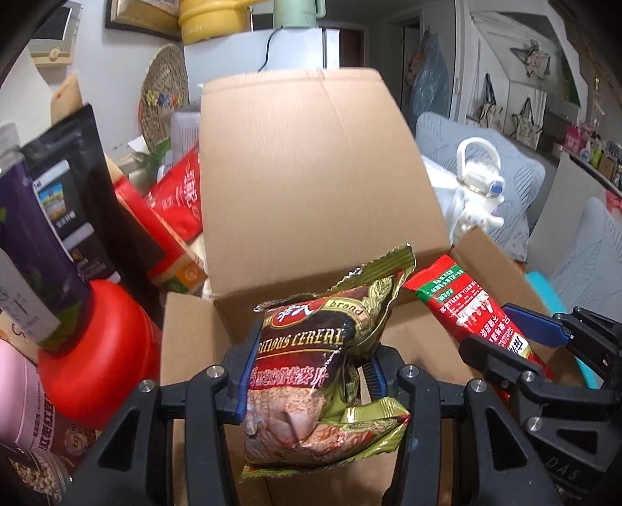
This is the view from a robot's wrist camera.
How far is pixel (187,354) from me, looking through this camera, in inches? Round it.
5 in
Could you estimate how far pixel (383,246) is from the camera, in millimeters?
202 mm
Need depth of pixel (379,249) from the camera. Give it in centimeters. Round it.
20 cm
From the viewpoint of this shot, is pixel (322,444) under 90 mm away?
yes
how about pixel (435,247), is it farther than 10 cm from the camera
yes
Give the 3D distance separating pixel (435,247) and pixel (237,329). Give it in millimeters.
206 mm
